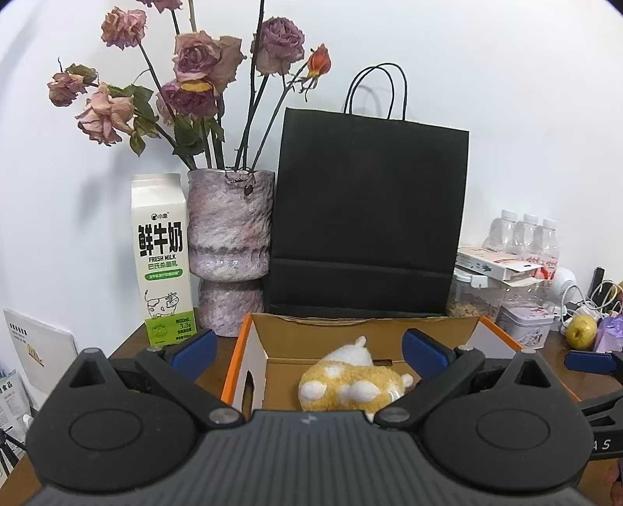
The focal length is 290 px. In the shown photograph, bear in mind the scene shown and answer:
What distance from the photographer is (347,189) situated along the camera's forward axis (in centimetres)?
36.3

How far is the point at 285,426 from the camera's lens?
0.055 meters

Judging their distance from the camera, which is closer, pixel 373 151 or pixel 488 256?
pixel 373 151

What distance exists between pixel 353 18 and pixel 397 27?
82 mm

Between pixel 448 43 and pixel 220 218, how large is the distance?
1.692 feet

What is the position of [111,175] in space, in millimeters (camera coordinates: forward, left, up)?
(464, 395, 167)

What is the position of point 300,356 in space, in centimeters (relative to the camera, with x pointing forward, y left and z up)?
(36.4, 1.3, -12.6)

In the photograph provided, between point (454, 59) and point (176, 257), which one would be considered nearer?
point (176, 257)

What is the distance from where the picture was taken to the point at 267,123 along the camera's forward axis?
437 mm

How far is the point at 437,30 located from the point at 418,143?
0.298 m

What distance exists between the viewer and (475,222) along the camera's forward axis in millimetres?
479

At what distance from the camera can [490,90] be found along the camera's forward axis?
0.408 metres

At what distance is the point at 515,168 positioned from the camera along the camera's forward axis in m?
0.446

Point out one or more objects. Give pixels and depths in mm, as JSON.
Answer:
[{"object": "purple vase", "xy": [230, 249], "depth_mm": 365}, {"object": "yellow-and-white plush", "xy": [351, 385], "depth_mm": 234}, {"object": "milk carton", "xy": [162, 261], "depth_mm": 338}]

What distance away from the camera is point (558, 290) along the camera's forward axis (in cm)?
44.4

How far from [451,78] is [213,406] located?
577 mm

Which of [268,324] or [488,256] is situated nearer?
[268,324]

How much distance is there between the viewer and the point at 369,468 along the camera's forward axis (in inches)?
1.70
